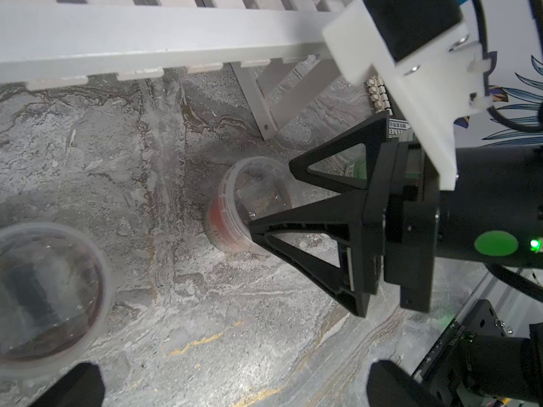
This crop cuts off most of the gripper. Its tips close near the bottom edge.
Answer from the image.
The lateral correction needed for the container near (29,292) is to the left.
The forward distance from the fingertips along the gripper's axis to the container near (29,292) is 4.7 centimeters.
